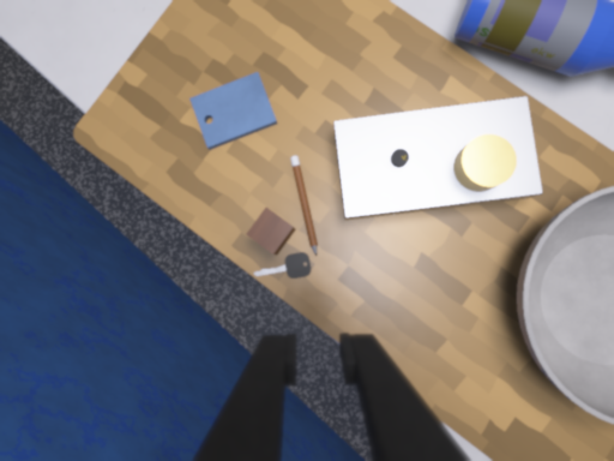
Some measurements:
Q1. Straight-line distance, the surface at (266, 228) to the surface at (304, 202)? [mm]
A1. 51

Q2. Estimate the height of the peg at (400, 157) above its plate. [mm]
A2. 8

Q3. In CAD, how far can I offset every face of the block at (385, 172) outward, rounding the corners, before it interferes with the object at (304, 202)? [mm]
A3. 32

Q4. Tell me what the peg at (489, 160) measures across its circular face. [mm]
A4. 48

